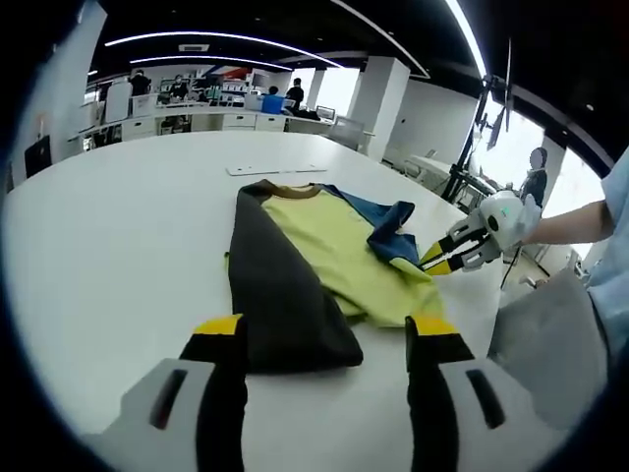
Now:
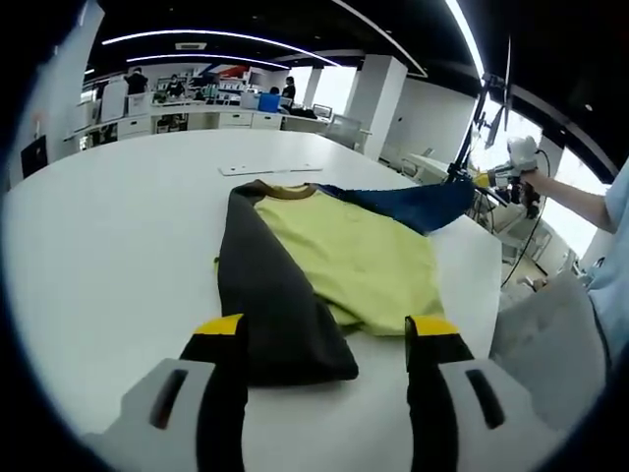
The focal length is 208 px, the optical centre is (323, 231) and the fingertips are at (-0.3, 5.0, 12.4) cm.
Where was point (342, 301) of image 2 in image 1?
[348, 293]
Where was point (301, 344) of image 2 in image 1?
[309, 332]
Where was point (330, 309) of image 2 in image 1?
[336, 300]
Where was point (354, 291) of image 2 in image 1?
[359, 285]
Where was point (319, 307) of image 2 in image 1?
[326, 298]
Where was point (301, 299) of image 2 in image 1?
[309, 291]
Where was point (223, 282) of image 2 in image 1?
[234, 275]
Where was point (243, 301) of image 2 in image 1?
[254, 293]
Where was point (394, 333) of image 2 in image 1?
[397, 325]
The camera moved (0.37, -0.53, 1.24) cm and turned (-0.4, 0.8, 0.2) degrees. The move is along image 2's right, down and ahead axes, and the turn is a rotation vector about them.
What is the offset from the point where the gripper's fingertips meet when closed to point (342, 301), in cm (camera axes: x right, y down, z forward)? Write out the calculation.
In image 1: (348, 293)
Lens distortion: small
With the camera's turn undone = (348, 293) rotated by (0.4, -0.8, -0.2) degrees = (345, 291)
Parallax in y = 291 − 301 = -10 px
Pixels from centre = 291 − 231 = 60 px
Depth = (focal length × move down − pixels from centre × move ahead) ÷ parallax = (208 × (-0.53) − 60 × 1.24) ÷ (-10) = (-110.24 − 74.4) ÷ (-10) = -184.64 ÷ (-10) = 18.5 cm
Right of the camera ≈ 1.7 cm
Down from the camera ≈ 6.4 cm
From the fingertips = (right, down, depth) − fingertips = (1.7, 6.4, 18.5) − (-0.3, 5.0, 12.4) = (2.0, 1.4, 6.1) cm
Would the fingertips close on that exact spot? no
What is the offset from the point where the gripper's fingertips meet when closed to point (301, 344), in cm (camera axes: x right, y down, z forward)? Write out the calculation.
In image 1: (309, 332)
Lens distortion: too large to triangulate
Depth by eye ≈ 13.2 cm
Right of the camera ≈ -1.6 cm
Down from the camera ≈ 8.1 cm
From the fingertips = (right, down, depth) − fingertips = (-1.6, 8.1, 13.2) − (-0.3, 5.0, 12.4) = (-1.3, 3.1, 0.8) cm
Would the fingertips close on that exact spot? no
